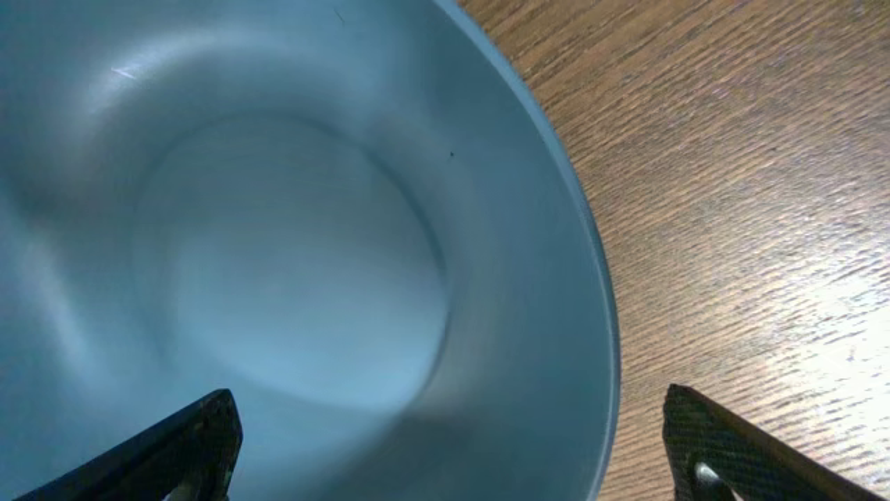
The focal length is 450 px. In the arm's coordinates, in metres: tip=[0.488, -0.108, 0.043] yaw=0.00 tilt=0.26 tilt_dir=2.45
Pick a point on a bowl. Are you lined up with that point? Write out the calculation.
Bowl: at (298, 231)
Where the gripper would land: (469, 328)
Gap right in the picture ~ -0.058 m
Gap up in the picture ~ 0.025 m
Picture right, in the arm's axes = (cos(yaw), sin(yaw)) = (cos(0.00), sin(0.00)) = (1.000, 0.000)
Picture up, in the arm's axes = (-sin(yaw), cos(yaw)) = (0.000, 1.000)
Move = gap right * picture right + gap up * picture up = -0.058 * (1.000, 0.000) + 0.025 * (0.000, 1.000) = (-0.058, 0.025) m
Target = tip + move = (0.488, -0.108) + (-0.058, 0.025) = (0.430, -0.083) m
Length of the move = sqrt((-0.058)**2 + 0.025**2) = 0.063 m
Lined up (within 0.02 m)? 0.063 >= 0.02, so no
